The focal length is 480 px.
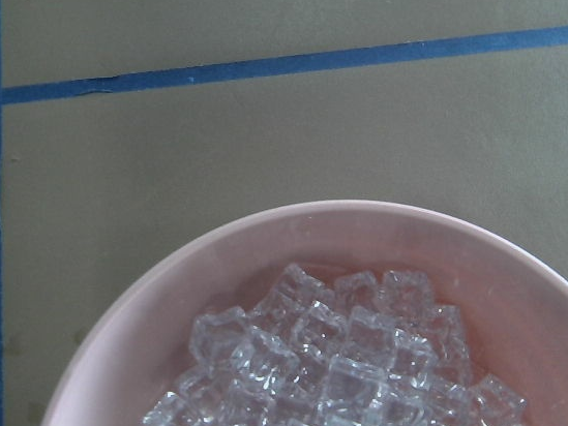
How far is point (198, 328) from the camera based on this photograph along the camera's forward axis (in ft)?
0.677

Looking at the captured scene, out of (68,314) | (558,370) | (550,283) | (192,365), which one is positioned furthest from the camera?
(68,314)

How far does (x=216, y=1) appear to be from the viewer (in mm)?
275

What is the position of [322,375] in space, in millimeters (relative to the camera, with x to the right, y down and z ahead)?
(16, 69, 200)

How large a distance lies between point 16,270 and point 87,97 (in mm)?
103

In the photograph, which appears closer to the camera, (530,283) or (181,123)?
(530,283)

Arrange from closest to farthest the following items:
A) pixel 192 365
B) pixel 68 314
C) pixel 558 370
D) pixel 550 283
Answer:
pixel 550 283 < pixel 558 370 < pixel 192 365 < pixel 68 314

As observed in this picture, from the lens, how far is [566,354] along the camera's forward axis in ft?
0.548

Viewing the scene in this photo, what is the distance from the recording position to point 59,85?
0.893 ft

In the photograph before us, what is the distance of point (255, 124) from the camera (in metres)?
0.265

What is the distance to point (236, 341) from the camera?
20.5 cm

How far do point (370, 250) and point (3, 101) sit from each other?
0.738ft

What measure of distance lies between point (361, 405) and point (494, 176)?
140 mm

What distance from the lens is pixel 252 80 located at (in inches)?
10.55

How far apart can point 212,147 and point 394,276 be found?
0.122 m

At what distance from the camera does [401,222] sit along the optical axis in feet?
0.529

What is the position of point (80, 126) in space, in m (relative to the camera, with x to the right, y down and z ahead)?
(-0.114, -0.048, 0.268)

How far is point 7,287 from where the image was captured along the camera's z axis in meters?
0.257

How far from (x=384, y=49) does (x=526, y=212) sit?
116mm

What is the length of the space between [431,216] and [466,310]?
0.071 metres

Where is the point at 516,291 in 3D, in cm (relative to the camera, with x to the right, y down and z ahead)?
(8.1, 2.7, 16.6)

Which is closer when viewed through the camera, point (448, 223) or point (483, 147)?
point (448, 223)
